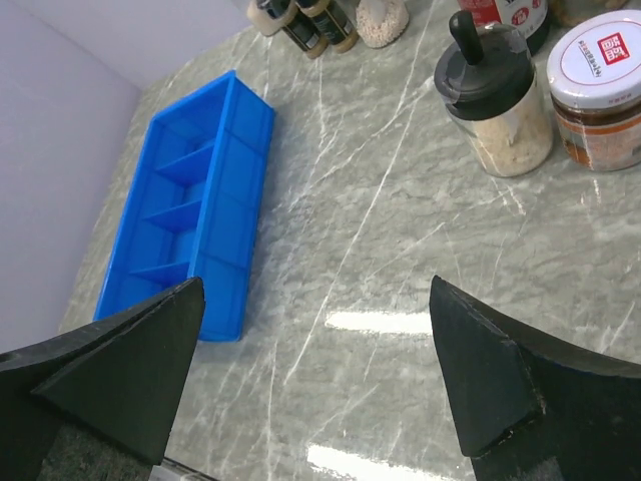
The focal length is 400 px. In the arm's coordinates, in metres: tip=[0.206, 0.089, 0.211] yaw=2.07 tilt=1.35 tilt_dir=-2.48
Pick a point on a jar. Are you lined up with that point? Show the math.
Jar: pixel (595, 60)
Where the gripper would land if lowered vertically: (484, 353)
Gap right in the image: about 0.116 m
Gap up in the image: about 0.148 m
Image right, in the arm's axes = (cos(yaw), sin(yaw)) = (cos(2.07), sin(2.07)) = (-0.479, 0.878)
Image up, in the arm's axes = (-sin(yaw), cos(yaw)) = (-0.878, -0.479)
Move = gap right * image right + gap up * image up = 0.116 * (-0.479, 0.878) + 0.148 * (-0.878, -0.479) = (-0.186, 0.031) m
New position = tip + move = (0.206, 0.089) + (-0.186, 0.031) = (0.020, 0.120) m
Distance to move = sqrt((-0.186)^2 + 0.031^2) = 0.189 m
Lined up (within 0.02 m)? 0.189 >= 0.02, so no
